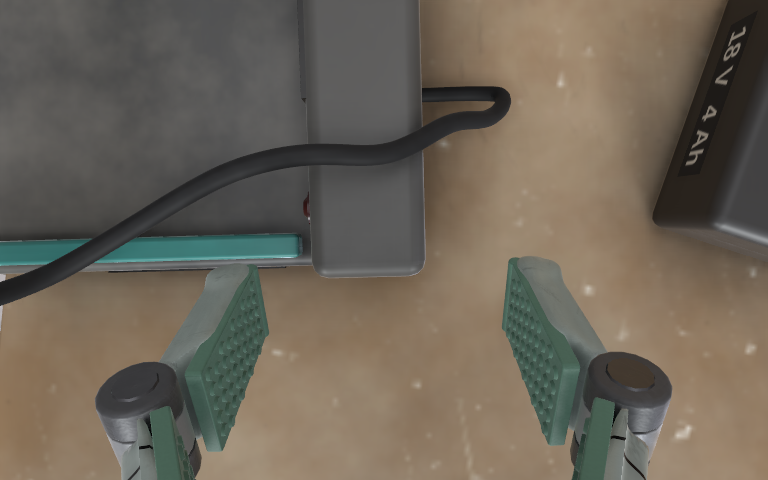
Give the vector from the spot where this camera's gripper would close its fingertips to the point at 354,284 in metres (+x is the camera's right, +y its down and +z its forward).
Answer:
(-0.014, 0.001, 0.106)

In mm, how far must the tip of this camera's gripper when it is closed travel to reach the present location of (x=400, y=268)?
33

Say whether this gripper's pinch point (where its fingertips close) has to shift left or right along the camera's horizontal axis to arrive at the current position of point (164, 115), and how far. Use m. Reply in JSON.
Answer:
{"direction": "left", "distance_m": 0.094}

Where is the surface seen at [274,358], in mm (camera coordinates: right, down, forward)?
(-55, 59, 244)

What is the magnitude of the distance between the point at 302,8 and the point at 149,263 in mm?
125

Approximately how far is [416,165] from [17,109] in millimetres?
177

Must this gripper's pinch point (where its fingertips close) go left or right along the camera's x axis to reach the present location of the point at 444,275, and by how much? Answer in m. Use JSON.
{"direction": "right", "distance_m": 0.030}

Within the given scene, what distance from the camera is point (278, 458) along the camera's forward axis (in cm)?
24.7

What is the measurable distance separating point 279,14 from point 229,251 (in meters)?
0.10

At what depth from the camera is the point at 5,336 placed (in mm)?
245

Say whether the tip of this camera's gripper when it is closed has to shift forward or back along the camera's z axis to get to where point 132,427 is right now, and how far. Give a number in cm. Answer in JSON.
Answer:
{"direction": "back", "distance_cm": 4.4}

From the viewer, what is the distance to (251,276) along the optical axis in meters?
0.13

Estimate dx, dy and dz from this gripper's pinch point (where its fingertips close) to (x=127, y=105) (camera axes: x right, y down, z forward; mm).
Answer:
(-109, -78, 73)

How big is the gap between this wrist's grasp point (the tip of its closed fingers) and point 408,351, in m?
0.11

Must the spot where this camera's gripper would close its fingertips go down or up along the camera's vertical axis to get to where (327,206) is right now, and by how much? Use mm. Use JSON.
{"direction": "up", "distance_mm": 32}

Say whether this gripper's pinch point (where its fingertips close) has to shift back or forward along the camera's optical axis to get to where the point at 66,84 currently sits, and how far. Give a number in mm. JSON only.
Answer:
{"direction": "forward", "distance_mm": 73}

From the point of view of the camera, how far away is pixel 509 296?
0.453ft

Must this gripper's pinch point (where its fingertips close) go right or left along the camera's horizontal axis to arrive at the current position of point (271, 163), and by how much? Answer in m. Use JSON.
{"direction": "left", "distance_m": 0.032}

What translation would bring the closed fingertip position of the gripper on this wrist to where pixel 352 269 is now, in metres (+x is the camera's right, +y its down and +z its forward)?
(-0.011, -0.010, 0.031)

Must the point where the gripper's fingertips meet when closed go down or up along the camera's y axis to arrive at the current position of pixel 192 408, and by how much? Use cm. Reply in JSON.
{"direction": "down", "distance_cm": 1.7}
